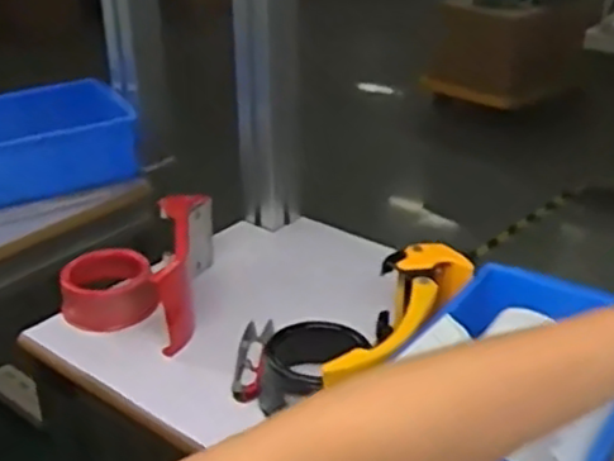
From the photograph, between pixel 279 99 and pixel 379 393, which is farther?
pixel 279 99

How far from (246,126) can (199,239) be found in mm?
139

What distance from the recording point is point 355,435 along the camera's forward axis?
36.9 centimetres

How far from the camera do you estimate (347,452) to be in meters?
0.367

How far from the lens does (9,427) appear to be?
1.249m

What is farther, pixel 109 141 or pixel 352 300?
pixel 109 141

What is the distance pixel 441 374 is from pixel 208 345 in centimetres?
28.6

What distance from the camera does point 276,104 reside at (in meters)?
0.825

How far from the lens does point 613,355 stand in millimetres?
392

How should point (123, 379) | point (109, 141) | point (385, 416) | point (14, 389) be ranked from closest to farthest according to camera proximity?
point (385, 416) < point (123, 379) < point (109, 141) < point (14, 389)

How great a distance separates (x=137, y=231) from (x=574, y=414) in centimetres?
54.8

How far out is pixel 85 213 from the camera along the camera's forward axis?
32.06 inches

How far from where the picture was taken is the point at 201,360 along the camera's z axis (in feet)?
2.033

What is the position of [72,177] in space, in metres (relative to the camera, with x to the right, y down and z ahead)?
(-0.213, -0.048, 0.771)

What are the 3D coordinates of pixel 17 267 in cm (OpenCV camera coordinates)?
(-26.1, 3.4, 76.0)

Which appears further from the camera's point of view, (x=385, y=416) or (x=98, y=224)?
(x=98, y=224)

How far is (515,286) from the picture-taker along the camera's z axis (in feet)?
2.031

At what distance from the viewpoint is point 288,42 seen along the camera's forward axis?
0.808 meters

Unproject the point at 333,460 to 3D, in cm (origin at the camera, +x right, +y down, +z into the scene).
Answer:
(1.1, 9.8, 36.4)

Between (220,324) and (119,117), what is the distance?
23.8 centimetres

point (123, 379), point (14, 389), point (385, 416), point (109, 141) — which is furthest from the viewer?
point (14, 389)

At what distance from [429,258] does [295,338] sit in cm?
11.5

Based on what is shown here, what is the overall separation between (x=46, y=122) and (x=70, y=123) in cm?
2.1
